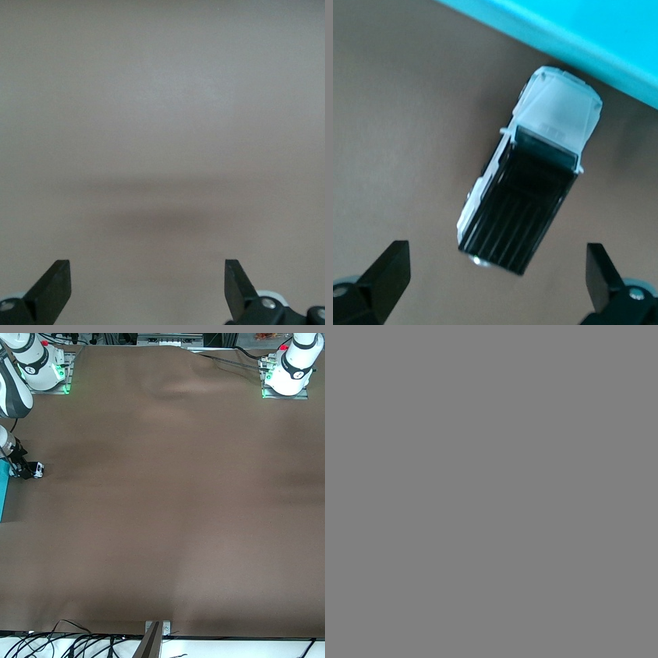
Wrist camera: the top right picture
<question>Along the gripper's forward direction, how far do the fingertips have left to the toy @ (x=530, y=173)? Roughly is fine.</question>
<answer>About 0.01 meters</answer>
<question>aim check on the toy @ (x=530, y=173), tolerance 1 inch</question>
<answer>Nope</answer>
